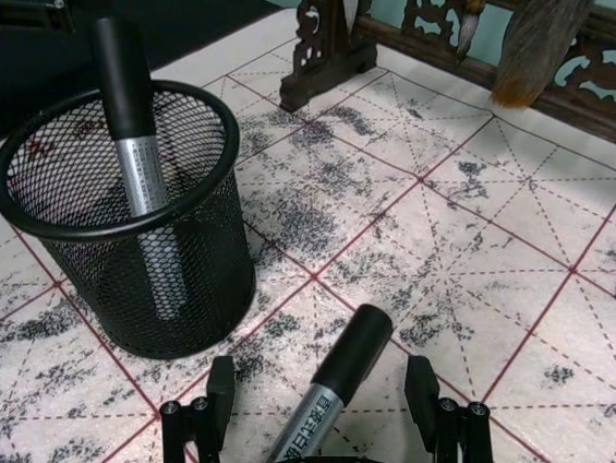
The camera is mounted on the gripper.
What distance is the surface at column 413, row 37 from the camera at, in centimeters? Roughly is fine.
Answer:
28 centimeters, roughly.
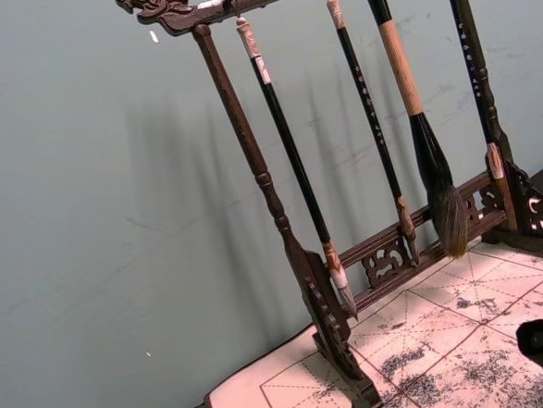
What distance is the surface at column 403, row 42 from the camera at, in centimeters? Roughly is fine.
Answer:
42 centimeters, roughly.
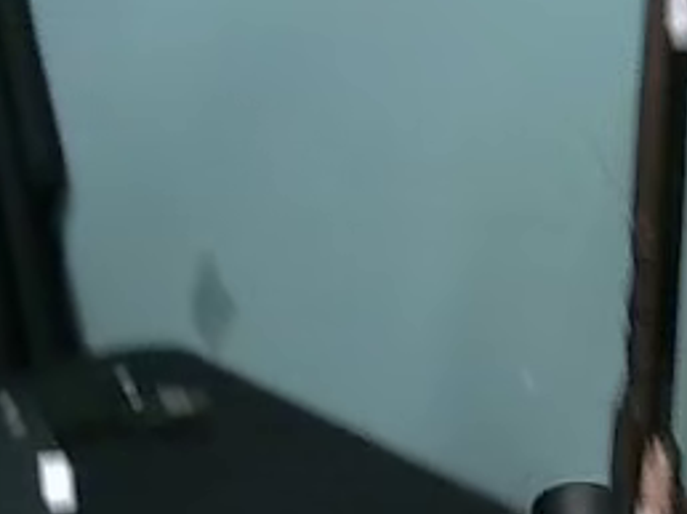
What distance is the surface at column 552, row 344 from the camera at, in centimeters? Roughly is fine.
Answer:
56 centimeters, roughly.
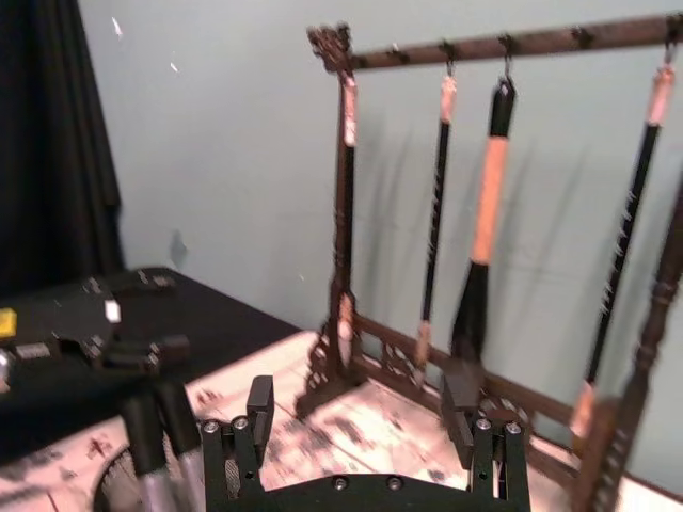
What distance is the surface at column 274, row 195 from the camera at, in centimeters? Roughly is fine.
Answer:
61 centimeters, roughly.
